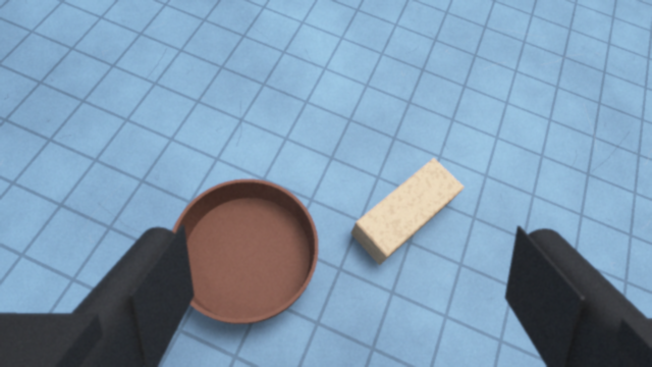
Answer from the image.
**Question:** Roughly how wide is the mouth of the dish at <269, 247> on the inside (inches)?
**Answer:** roughly 2.4 in

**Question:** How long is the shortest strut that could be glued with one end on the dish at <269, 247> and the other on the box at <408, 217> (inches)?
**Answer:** roughly 0.8 in

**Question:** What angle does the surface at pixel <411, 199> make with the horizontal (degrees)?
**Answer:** roughly 0°

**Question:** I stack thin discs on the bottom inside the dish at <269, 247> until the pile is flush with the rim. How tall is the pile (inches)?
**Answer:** roughly 0.6 in

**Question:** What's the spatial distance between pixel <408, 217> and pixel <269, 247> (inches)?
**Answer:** roughly 2.7 in

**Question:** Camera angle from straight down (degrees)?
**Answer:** roughly 25°

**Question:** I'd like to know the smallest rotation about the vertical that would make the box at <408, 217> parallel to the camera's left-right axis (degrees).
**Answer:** roughly 41°

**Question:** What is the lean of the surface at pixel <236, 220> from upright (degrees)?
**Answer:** roughly 90°

